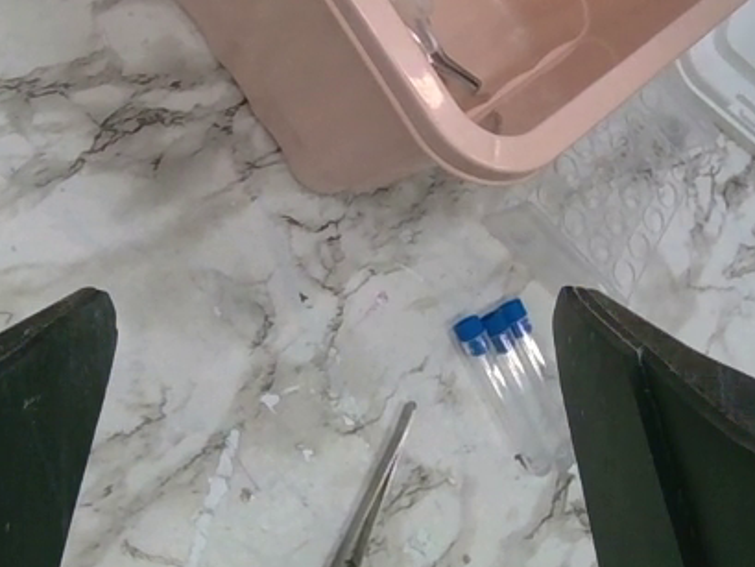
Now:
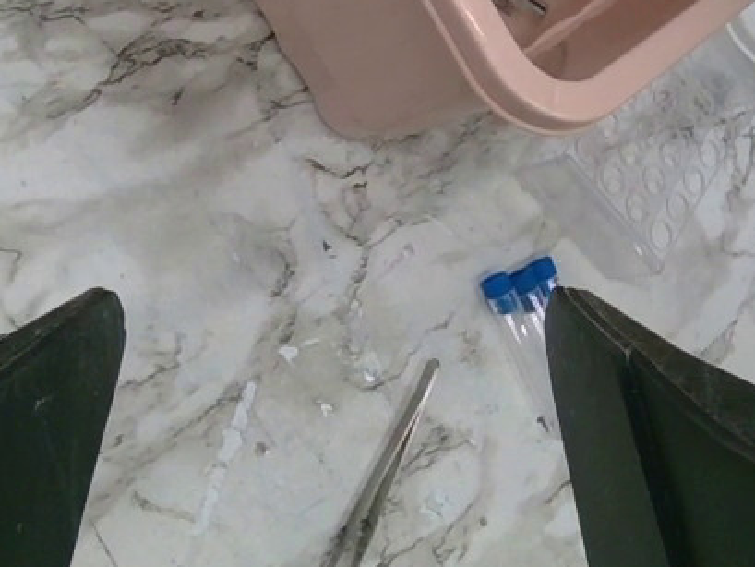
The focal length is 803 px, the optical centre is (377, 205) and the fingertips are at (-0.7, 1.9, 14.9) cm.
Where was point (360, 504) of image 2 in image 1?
[344, 545]
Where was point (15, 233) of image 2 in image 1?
[7, 296]
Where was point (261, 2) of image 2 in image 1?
[233, 71]
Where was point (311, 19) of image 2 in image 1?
[279, 84]
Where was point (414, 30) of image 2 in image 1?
[367, 95]
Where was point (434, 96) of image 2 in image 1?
[399, 150]
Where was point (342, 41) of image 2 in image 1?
[307, 105]
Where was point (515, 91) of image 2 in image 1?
[457, 148]
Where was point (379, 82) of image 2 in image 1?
[345, 139]
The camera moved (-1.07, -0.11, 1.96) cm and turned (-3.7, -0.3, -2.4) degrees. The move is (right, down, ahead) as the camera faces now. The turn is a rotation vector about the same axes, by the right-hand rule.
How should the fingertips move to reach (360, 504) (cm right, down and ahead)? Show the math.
Same point in image 1: (344, 545)
Lens distortion: small
With the camera's turn undone = (344, 545) rotated by (3.7, 0.3, 2.4) degrees = (336, 484)
Parallax in x = 336 − 360 = -24 px
Pixels from centre = 336 − 377 = -41 px
Depth = (focal length × move right − pixels from centre × move ahead) / parallax = (803 × (-1.07) − (-41) × 1.96) / (-24) = (-859.21 − (-80.36)) / (-24) = -778.85 / (-24) = 32.5 cm
Right of the camera = (x − centre x) × depth / focal length = (360 − 377) × 32.5 / 803 = -0.7 cm
Down from the camera = (y − centre y) × depth / focal length = (504 − 205) × 32.5 / 803 = 12.1 cm
From the fingertips = (right, down, depth) − fingertips = (-0.7, 12.1, 32.5) − (-0.7, 1.9, 14.9) = (0.0, 10.2, 17.6) cm
If I closed now, would that point be between the fingertips? no
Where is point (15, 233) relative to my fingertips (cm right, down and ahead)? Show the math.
Same point in image 1: (7, 296)
Lens distortion: small
With the camera's turn undone = (7, 296) rotated by (3.7, 0.3, 2.4) degrees = (11, 228)
Parallax in y = 228 − 233 = -5 px, too small to triangulate
Depth by eye ≈ 28.1 cm
Right of the camera = (x − centre x) × depth / focal length = (15 − 377) × 28.1 / 803 = -12.7 cm
Down from the camera = (y − centre y) × depth / focal length = (233 − 205) × 28.1 / 803 = 1.0 cm
From the fingertips = (right, down, depth) − fingertips = (-12.7, 1.0, 28.1) − (-0.7, 1.9, 14.9) = (-12.0, -0.9, 13.2) cm
If I closed now, would that point be between the fingertips? no
